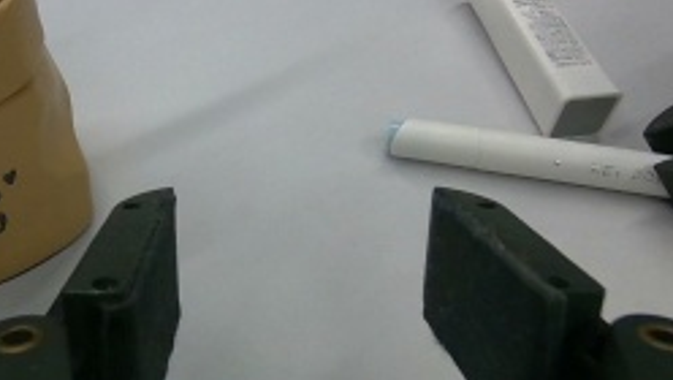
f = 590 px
Query: What's farther from the viewpoint: the point at x=299, y=14 or the point at x=52, y=253?
Result: point at x=299, y=14
Query: between the point at x=525, y=28 and the point at x=440, y=204 which is further from camera
Result: point at x=525, y=28
Query: How far is the point at x=226, y=207 from me, looking through this camera in centimetres? Digits only.
Result: 18
Query: If you stretched a string from the point at x=576, y=232 straight to the point at x=440, y=204, how long would it be in centimetres? Digits only.
Result: 10
